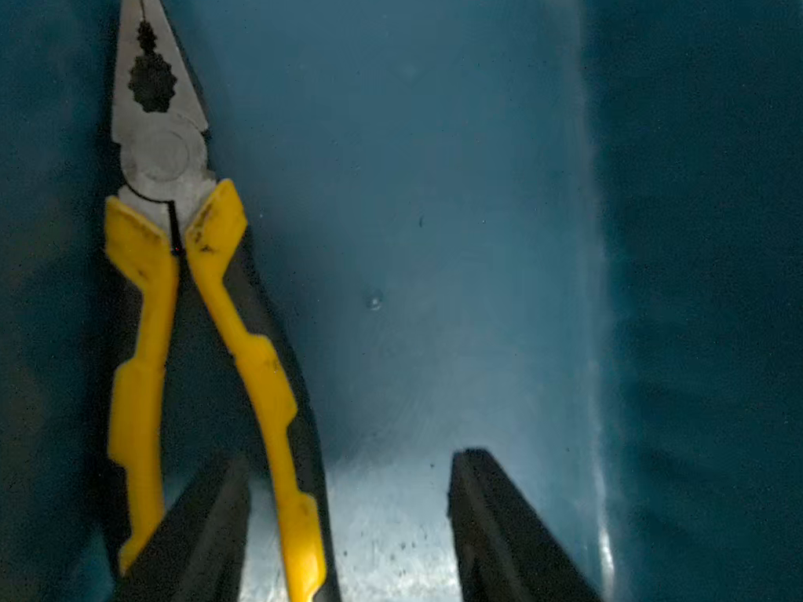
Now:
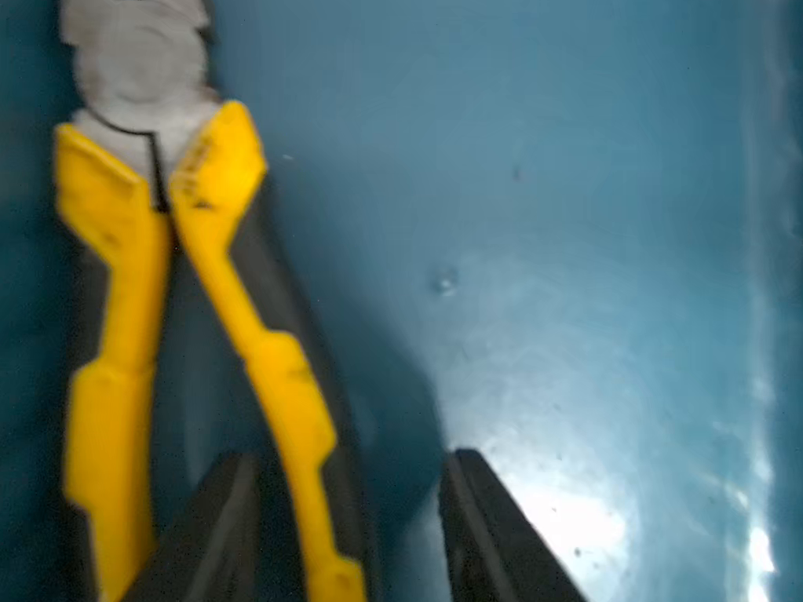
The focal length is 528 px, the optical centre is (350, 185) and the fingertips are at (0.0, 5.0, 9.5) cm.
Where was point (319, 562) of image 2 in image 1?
[286, 496]
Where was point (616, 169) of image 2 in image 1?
[487, 216]
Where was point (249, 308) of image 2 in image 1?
[237, 318]
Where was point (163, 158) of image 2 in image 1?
[179, 218]
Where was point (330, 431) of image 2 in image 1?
[293, 404]
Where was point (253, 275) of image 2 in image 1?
[239, 296]
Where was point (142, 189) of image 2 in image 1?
[164, 239]
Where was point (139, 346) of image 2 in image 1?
[160, 348]
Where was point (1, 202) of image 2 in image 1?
[64, 251]
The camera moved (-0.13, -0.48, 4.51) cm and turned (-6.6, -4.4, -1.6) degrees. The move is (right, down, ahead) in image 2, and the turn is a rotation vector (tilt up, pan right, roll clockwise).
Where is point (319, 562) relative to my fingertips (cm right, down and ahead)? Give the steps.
Same point in image 1: (286, 496)
Lens distortion: small
Corrected for the turn = (286, 496) rotated by (6.6, 4.4, 1.6) degrees = (322, 416)
Parallax in y = 416 − 562 = -146 px
Pixels from centre = 416 − 185 = 231 px
Depth = (focal length × move down − pixels from centre × move ahead) / parallax = (528 × (-0.48) − 231 × 4.51) / (-146) = (-253.44 − 1041.81) / (-146) = -1295.25 / (-146) = 8.9 cm
Right of the camera ≈ -0.5 cm
Down from the camera ≈ 5.9 cm
From the fingertips = (right, down, depth) − fingertips = (-0.5, 5.9, 8.9) − (0.0, 5.0, 9.5) = (-0.5, 0.9, -0.6) cm
Between the fingers? yes
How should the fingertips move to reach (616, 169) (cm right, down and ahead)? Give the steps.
Same point in image 1: (487, 216)
Lens distortion: small
Corrected for the turn = (487, 216) rotated by (6.6, 4.4, 1.6) degrees = (531, 160)
Parallax in x = 531 − 616 = -85 px
Pixels from centre = 531 − 350 = 181 px
Depth = (focal length × move right − pixels from centre × move ahead) / parallax = (528 × (-0.13) − 181 × 4.51) / (-85) = (-68.64 − 816.31) / (-85) = -884.95 / (-85) = 10.4 cm
Right of the camera = (x − centre x) × depth / focal length = (616 − 350) × 10.4 / 528 = 5.2 cm
Down from the camera = (y − centre y) × depth / focal length = (169 − 185) × 10.4 / 528 = -0.3 cm
From the fingertips = (right, down, depth) − fingertips = (5.2, -0.3, 10.4) − (0.0, 5.0, 9.5) = (5.2, -5.3, 0.9) cm
Between the fingers? no
